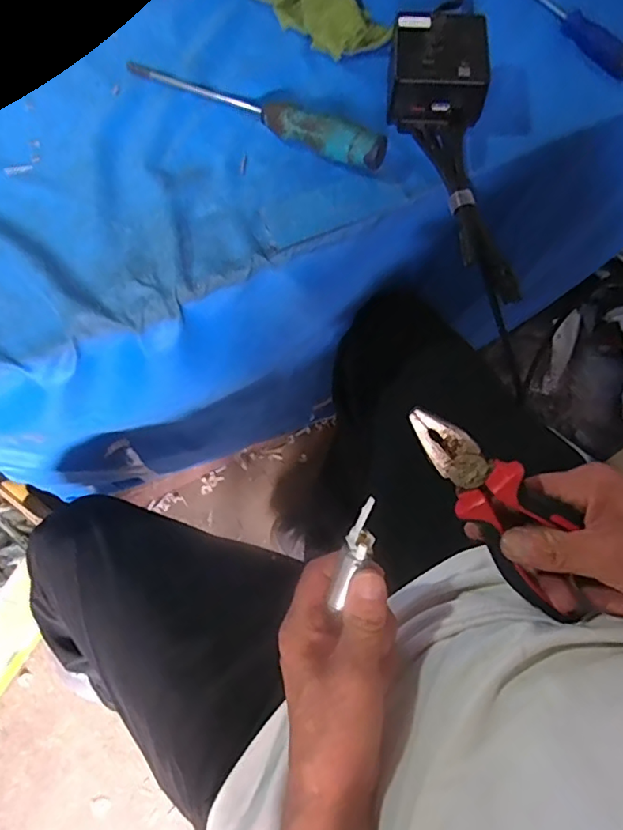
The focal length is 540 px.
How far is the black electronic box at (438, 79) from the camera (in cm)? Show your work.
Opposite edges: (438, 10), (438, 127)
Real span across the line of sight: about 9.6 cm
Span in pixels = 127 - 10 = 117 px
Distance = focal length * real span / span in pixels = 540 * 9.6 / 117 = 44.3 cm
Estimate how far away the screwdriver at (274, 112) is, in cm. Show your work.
Opposite edges: (130, 63), (383, 163)
Real span across the line of sight: about 22.5 cm
Span in pixels = sqrt((383 - 130)^2 + (163 - 63)^2) = 272 px
Distance = focal length * real span / span in pixels = 540 * 22.5 / 272 = 44.7 cm
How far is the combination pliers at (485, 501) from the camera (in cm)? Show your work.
Opposite edges: (413, 410), (561, 614)
Real span across the line of sight: about 14.3 cm
Span in pixels = sqrt((561 - 413)^2 + (614 - 410)^2) = 252 px
Distance = focal length * real span / span in pixels = 540 * 14.3 / 252 = 30.6 cm
